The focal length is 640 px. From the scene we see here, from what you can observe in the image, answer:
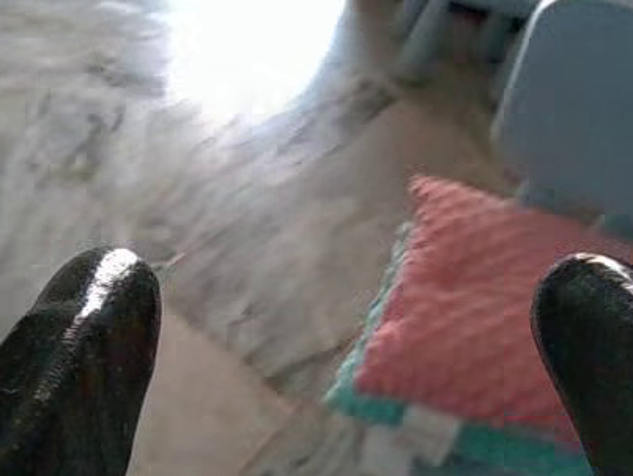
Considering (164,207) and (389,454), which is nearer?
(389,454)

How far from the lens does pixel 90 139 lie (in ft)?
4.09

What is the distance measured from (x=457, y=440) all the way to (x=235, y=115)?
98.8 cm

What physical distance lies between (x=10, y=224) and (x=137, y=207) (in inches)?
8.42

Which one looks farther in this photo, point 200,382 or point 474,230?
point 200,382

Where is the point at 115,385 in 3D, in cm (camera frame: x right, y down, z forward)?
(-2.6, 1.9, 8.4)

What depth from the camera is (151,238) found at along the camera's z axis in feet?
3.65

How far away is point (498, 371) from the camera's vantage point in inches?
20.89

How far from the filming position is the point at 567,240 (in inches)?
24.30

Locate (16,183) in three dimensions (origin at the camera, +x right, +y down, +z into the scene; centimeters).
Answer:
(-53.1, -9.7, 112.5)

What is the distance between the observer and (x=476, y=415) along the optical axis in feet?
1.76

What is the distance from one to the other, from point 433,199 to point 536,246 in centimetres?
11.1

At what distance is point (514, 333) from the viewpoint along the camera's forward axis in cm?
54.2

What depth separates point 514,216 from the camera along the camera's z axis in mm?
632

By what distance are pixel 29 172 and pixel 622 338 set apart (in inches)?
47.74

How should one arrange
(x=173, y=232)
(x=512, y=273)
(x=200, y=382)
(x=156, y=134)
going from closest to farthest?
1. (x=512, y=273)
2. (x=200, y=382)
3. (x=173, y=232)
4. (x=156, y=134)

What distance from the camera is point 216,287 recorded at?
1075 millimetres

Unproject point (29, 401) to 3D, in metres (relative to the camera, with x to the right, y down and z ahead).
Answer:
(-0.029, 0.016, 0.063)

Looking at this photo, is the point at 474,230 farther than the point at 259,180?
No

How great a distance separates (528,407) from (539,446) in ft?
0.27

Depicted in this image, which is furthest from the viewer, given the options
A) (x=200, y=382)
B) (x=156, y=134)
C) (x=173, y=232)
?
(x=156, y=134)

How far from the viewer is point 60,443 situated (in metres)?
0.07
